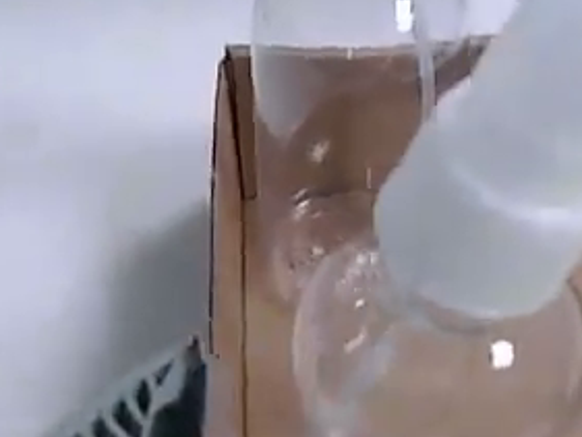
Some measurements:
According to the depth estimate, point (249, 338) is 22.2 cm from the camera.
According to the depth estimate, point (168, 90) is 27.4 cm from the camera.
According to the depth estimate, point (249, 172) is 24.1 cm from the camera.
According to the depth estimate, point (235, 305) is 21.3 cm from the camera.
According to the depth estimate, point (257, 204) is 24.4 cm from the camera.
